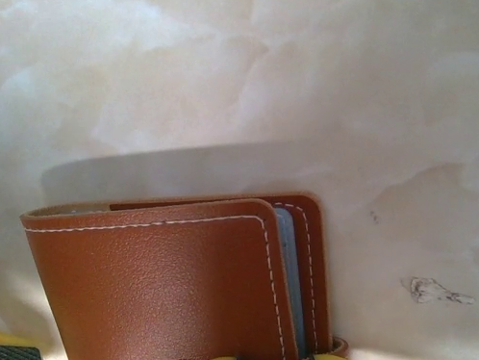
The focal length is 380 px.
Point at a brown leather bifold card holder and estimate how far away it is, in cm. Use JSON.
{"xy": [160, 287], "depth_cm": 9.1}
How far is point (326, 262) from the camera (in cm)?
9.1
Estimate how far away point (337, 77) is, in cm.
8.0
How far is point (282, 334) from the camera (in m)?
0.089
